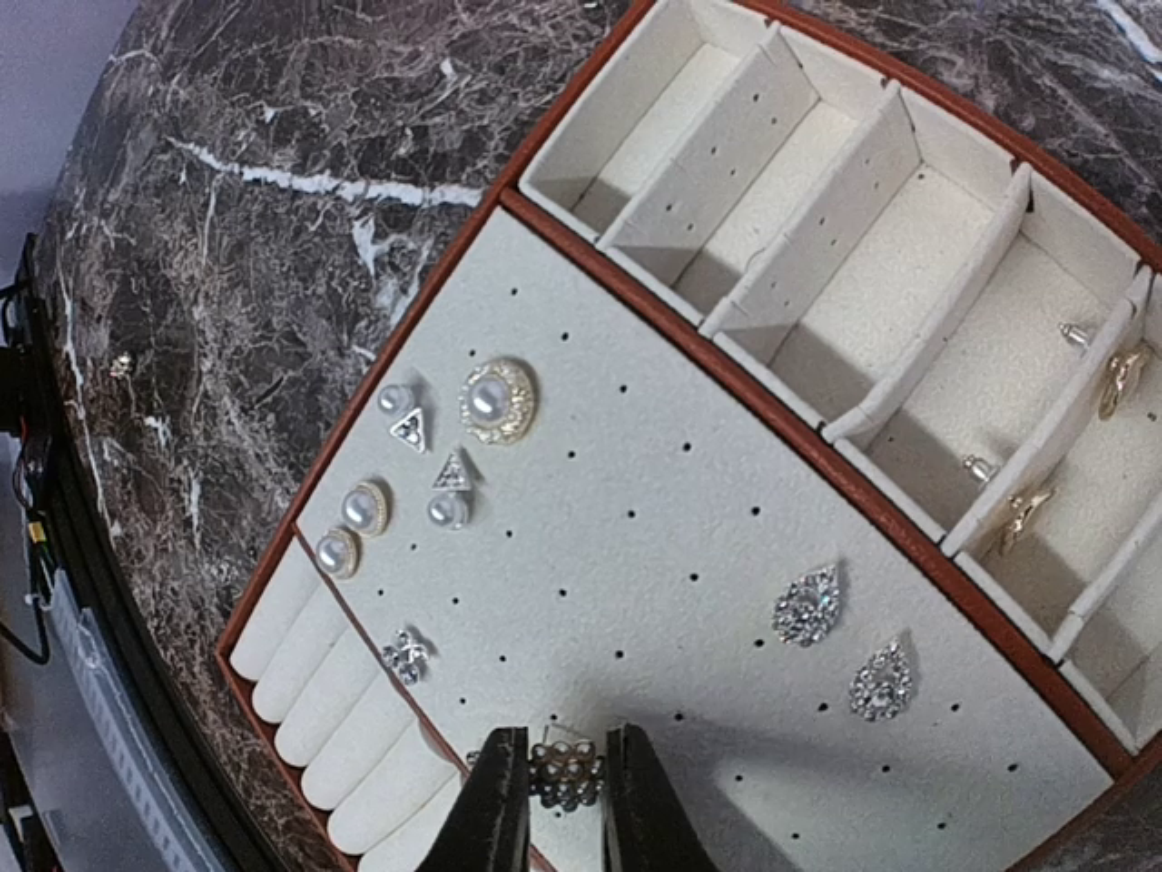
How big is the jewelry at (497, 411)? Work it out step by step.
Real size ≈ 1.5 cm
Endpoints: (497, 360), (497, 444)
Size in the image = 444 - 360 = 84 px
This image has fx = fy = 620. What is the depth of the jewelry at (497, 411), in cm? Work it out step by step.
Depth = focal length * real size / size in the image = 620 * 1.5 / 84 = 11.1 cm
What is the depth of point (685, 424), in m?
0.095
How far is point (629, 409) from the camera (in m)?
0.099
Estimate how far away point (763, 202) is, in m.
0.109
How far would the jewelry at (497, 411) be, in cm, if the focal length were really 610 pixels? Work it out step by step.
Depth = focal length * real size / size in the image = 610 * 1.5 / 84 = 10.9 cm
